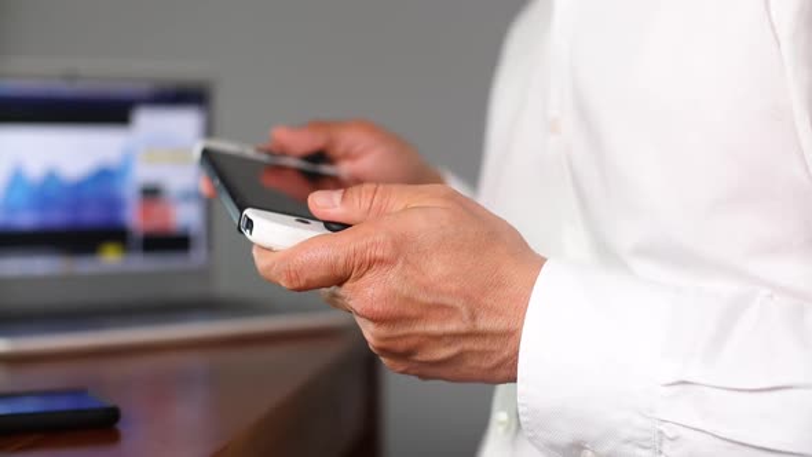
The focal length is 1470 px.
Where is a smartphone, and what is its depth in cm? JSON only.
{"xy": [267, 192], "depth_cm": 73.5}
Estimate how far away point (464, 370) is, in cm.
65.4
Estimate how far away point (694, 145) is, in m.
0.66
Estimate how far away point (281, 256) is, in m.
0.64
